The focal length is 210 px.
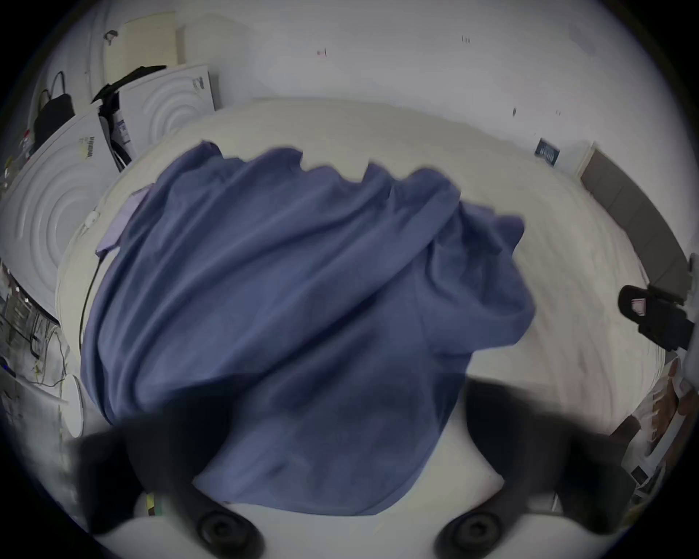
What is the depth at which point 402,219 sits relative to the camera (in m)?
0.195

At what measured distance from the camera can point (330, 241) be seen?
179 millimetres

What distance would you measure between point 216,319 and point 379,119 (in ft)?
1.548

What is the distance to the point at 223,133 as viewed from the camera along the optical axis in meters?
0.335

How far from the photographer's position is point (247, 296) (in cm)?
15.1

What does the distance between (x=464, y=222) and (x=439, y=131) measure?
0.314 m

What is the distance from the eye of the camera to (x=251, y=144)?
0.277 meters

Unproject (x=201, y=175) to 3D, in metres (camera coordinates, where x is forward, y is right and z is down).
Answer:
(0.214, -0.206, -0.145)

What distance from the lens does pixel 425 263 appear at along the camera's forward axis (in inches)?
7.02

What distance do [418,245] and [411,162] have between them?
0.147 metres

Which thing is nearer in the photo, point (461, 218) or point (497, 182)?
point (461, 218)

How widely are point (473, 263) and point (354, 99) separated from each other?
0.679m

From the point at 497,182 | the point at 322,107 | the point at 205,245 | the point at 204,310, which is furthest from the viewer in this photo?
the point at 322,107

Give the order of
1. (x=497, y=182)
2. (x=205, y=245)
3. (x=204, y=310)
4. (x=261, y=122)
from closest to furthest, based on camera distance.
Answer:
1. (x=204, y=310)
2. (x=205, y=245)
3. (x=497, y=182)
4. (x=261, y=122)

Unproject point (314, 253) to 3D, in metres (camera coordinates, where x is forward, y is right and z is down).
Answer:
(0.172, -0.030, -0.023)

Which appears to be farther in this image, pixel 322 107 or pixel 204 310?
pixel 322 107

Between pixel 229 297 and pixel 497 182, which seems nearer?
pixel 229 297

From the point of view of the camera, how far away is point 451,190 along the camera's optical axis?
0.680 ft

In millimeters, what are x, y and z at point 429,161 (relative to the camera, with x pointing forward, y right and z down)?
(250, 114, -169)

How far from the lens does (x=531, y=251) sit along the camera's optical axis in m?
0.171

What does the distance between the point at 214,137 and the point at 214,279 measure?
1.324 ft

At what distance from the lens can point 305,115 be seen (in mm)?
373

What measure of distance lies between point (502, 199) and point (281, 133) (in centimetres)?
37.4
